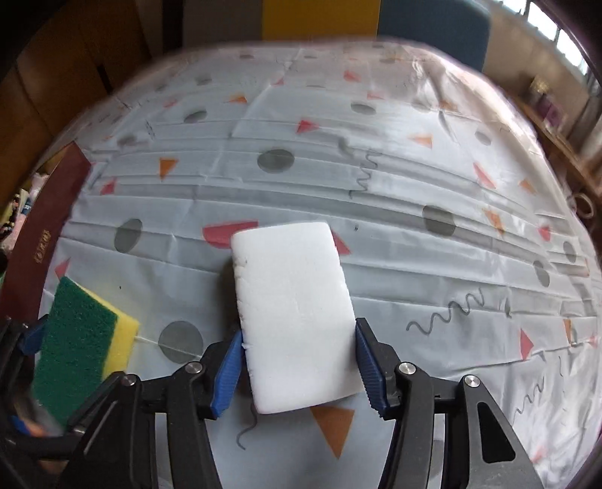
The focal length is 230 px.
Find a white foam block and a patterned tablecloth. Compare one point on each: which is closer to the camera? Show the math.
White foam block: at (295, 316), depth ≈ 10.7 cm
Patterned tablecloth: at (376, 196), depth ≈ 16.1 cm
Comparison: 10.7 < 16.1
Closer to the camera: white foam block
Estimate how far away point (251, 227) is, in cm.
15.0
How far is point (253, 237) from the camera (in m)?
0.12
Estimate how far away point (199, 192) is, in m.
0.16
